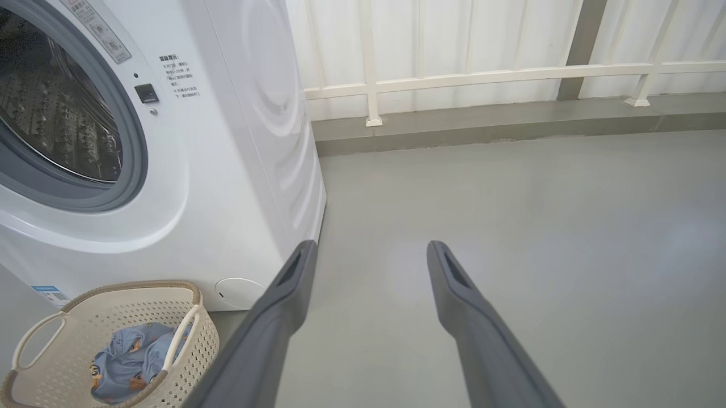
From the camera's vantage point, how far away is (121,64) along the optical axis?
1.031 feet

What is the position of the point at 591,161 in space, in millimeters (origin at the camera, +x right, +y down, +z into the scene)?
(807, -150, 951)

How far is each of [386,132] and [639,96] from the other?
40.25 inches

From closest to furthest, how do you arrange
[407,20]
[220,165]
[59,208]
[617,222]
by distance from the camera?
[220,165] < [59,208] < [617,222] < [407,20]

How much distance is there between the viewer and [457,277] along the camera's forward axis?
0.089 metres

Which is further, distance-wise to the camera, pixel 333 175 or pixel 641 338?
pixel 333 175

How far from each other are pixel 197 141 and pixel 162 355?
1.168 feet

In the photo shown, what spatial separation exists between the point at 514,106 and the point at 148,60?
4.429 feet

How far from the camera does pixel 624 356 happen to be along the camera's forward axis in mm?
450

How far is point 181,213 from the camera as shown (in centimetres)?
42.6

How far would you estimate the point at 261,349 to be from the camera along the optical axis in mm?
59

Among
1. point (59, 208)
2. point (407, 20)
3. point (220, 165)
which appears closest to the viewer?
point (220, 165)

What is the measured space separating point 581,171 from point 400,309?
79.4cm

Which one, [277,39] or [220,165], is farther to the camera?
[277,39]

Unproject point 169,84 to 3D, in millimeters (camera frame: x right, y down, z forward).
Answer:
(-220, -137, 313)

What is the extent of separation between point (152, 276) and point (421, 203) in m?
0.693

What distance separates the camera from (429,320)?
549mm

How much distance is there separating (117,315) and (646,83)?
1.807 meters

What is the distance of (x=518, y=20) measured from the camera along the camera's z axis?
1.012 m

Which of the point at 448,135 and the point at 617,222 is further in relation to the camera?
the point at 448,135

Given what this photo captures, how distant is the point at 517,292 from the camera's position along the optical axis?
1.892 feet

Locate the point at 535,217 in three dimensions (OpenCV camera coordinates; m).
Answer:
(0.477, 0.037, 0.755)

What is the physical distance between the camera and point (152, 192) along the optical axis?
42.6cm
